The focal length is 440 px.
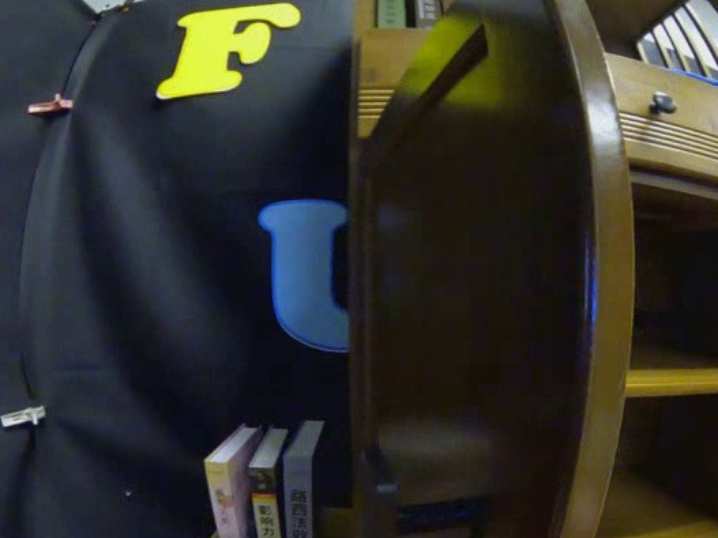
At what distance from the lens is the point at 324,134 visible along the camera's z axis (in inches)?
32.77

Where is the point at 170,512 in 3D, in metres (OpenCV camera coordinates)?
(-0.435, 0.589, 0.762)

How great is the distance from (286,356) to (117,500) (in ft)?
1.836

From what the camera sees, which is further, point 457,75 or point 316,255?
point 316,255

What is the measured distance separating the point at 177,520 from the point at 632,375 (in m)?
0.951

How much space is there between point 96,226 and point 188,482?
644 millimetres

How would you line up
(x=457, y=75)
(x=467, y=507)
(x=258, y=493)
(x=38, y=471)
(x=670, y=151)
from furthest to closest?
(x=38, y=471)
(x=258, y=493)
(x=670, y=151)
(x=457, y=75)
(x=467, y=507)

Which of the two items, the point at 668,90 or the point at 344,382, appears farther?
the point at 344,382

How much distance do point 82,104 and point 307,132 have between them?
541 millimetres

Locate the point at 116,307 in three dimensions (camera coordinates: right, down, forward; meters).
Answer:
(-0.489, 0.064, 0.784)

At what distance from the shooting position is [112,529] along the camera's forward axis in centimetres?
71.0

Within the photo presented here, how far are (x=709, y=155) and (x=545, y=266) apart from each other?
414 millimetres

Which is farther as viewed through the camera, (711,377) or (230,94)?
(230,94)

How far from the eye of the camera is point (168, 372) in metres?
0.789

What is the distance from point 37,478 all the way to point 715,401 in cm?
130.6

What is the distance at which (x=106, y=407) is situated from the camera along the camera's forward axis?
2.467ft

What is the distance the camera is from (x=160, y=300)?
0.795 metres

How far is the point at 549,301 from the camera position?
4.08 inches

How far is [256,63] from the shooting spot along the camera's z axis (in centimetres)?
85.3

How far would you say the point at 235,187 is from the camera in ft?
2.690

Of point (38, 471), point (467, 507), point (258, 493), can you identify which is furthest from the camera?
point (38, 471)

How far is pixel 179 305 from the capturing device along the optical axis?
2.621 feet

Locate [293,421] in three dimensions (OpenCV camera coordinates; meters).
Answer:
(-0.130, 0.331, 0.788)
